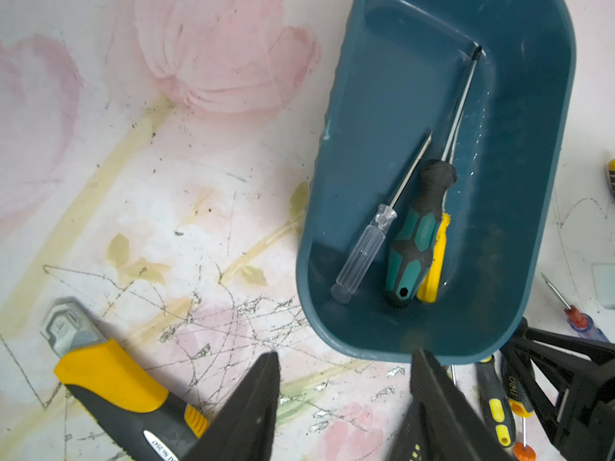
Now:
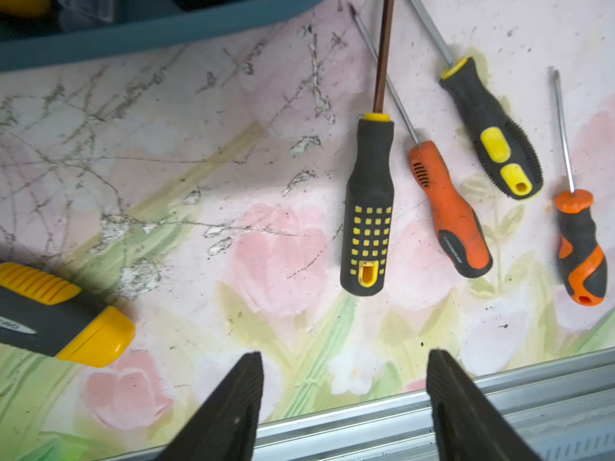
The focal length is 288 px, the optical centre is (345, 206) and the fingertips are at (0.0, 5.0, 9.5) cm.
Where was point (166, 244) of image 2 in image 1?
[287, 415]
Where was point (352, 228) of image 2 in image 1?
[410, 455]
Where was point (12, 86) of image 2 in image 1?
[267, 291]
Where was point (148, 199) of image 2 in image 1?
[295, 380]
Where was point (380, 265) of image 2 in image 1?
out of view
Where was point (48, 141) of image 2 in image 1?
[263, 327]
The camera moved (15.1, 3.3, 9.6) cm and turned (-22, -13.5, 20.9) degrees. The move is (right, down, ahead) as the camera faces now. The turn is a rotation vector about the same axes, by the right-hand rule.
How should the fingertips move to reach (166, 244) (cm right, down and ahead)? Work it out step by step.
Match in image 1: (287, 415)
Lens distortion: small
Without the rotation = (287, 415) rotated by (22, 13.5, -20.9) degrees = (406, 274)
Disparity in x = 406 − 166 = 240 px
Pixels from centre = 406 − 345 = 61 px
Depth = (focal length × move right − pixels from centre × move ahead) / disparity = (288 × 15.1 − 61 × 9.6) / 240 = (4348.8 − 585.6) / 240 = 3763.2 / 240 = 15.7 cm
Right of the camera = (x − centre x) × depth / focal length = (166 − 345) × 15.7 / 288 = -9.8 cm
Down from the camera = (y − centre y) × depth / focal length = (244 − 206) × 15.7 / 288 = 2.1 cm
Offset = (right, down, depth) − fingertips = (-9.8, 2.1, 15.7) − (0.0, 5.0, 9.5) = (-9.8, -2.9, 6.2) cm
Between the fingers? no
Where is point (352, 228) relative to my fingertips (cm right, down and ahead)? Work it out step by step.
Match in image 1: (410, 455)
Lens distortion: small
Without the rotation = (410, 455) rotated by (22, 13.5, -20.9) degrees = (525, 277)
Disparity in x = 525 − 352 = 173 px
Pixels from centre = 525 − 345 = 180 px
Depth = (focal length × move right − pixels from centre × move ahead) / disparity = (288 × 15.1 − 180 × 9.6) / 173 = (4348.8 − 1728) / 173 = 2620.8 / 173 = 15.1 cm
Right of the camera = (x − centre x) × depth / focal length = (352 − 345) × 15.1 / 288 = 0.4 cm
Down from the camera = (y − centre y) × depth / focal length = (228 − 206) × 15.1 / 288 = 1.2 cm
Offset = (right, down, depth) − fingertips = (0.4, 1.2, 15.1) − (0.0, 5.0, 9.5) = (0.4, -3.8, 5.6) cm
Between the fingers? no
